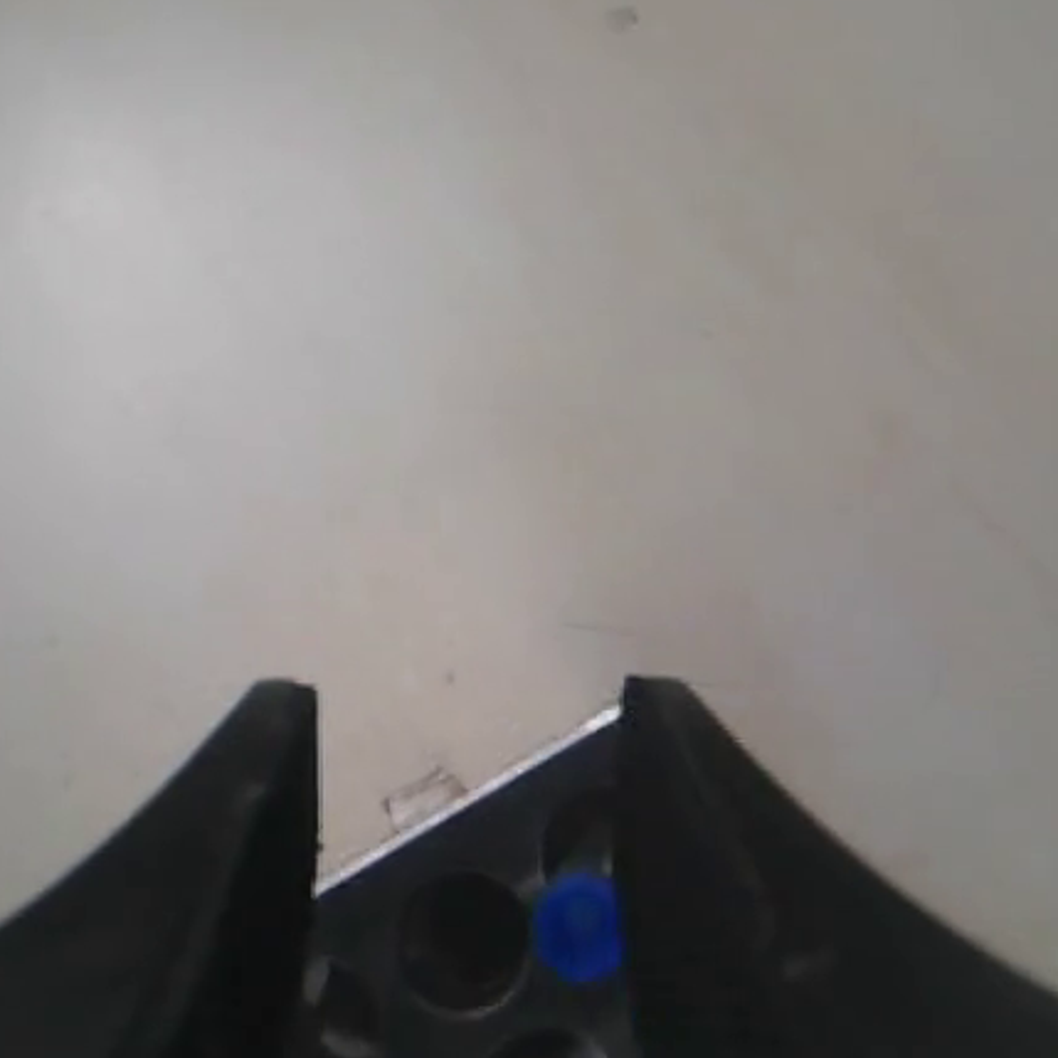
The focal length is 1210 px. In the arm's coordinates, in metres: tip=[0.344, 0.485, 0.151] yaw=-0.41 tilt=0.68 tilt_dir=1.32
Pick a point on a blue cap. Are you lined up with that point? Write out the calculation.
Blue cap: pixel (578, 928)
Going straight down, the gripper lands at: (522, 794)
Offset right in the picture ≈ 0.009 m
Offset up in the picture ≈ -0.018 m
Picture right, in the arm's axes = (cos(yaw), sin(yaw)) = (cos(-0.41), sin(-0.41)) = (0.917, -0.399)
Picture up, in the arm's axes = (-sin(yaw), cos(yaw)) = (0.399, 0.917)
Move = offset right × picture right + offset up × picture up = 0.009 × (0.917, -0.399) + (-0.018) × (0.399, 0.917) = (0.001, -0.020) m
Target = tip + move = (0.344, 0.485) + (0.001, -0.020) = (0.345, 0.465) m
Length of the move = √(0.001² + (-0.020)²) = 0.02002 m
Lined up (within 0.02 m)? 0.02002 ≥ 0.02, so no
